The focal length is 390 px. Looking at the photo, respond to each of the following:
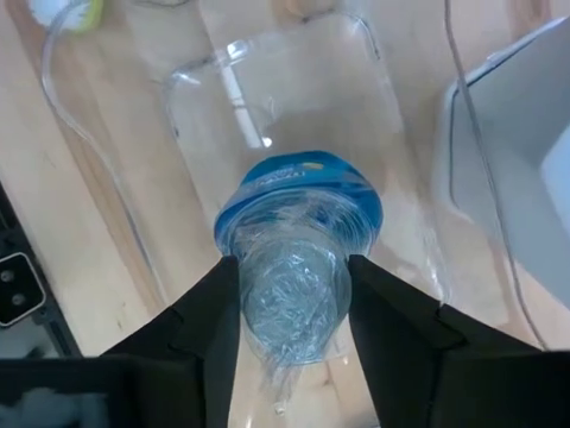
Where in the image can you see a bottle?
(296, 220)

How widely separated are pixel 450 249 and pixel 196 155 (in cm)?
18.5

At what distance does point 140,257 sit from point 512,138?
24.3 cm

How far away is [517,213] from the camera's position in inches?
6.27

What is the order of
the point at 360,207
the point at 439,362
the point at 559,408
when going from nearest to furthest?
the point at 559,408 → the point at 439,362 → the point at 360,207

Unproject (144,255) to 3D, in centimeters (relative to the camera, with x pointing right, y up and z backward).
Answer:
(-10.5, -3.1, -28.3)

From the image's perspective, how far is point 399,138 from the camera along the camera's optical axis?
0.256 m

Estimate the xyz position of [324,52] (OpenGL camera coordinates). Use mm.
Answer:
(25, 102, -246)

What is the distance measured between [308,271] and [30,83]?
0.856 feet

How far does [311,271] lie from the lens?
0.113m

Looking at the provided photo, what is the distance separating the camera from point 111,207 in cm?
27.6

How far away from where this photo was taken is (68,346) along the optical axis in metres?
0.302

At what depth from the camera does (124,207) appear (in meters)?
0.276

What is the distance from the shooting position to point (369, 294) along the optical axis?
0.288 ft

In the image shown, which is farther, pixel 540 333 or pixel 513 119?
pixel 540 333

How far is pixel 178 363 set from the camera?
2.08 inches

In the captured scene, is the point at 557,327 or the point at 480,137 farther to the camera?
the point at 557,327

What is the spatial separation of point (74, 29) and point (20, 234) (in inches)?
6.17
